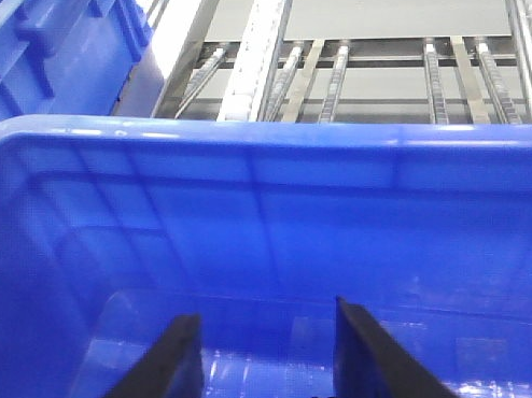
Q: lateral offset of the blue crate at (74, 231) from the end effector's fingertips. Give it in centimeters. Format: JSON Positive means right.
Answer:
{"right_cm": -11.4}
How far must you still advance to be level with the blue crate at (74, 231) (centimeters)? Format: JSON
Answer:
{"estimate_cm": 20.1}
